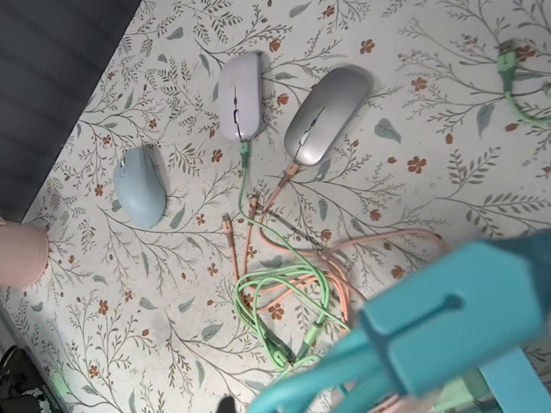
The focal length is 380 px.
How far is the point at (72, 366) from me, looking through this camera in centimetres?
Answer:
The z-distance from the camera to the point at (72, 366) is 49.9 centimeters.
What's the depth of the point at (206, 102) in this frame in centimetres?
Answer:
The estimated depth of the point at (206, 102) from the camera is 50.6 centimeters.
Find the distance between the point at (436, 82) and the camera. Report lengths in centimetres.
Answer:
The camera sees the point at (436, 82) at a depth of 39.3 centimeters.
How much distance lies between the point at (206, 102) and the point at (154, 152), point to point in centimetres?
Answer:
The segment joining the point at (206, 102) and the point at (154, 152) has a length of 10.0 centimeters.
The point at (154, 152) nearer to the lens than the point at (511, 29)?
Answer:
nope
